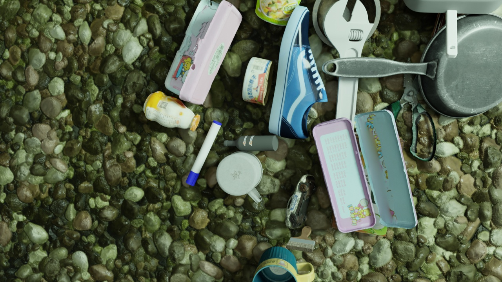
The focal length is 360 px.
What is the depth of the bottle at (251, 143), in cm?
71.3
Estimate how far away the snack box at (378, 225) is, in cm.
68.5
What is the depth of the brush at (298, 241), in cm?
66.2
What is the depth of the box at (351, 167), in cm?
64.1
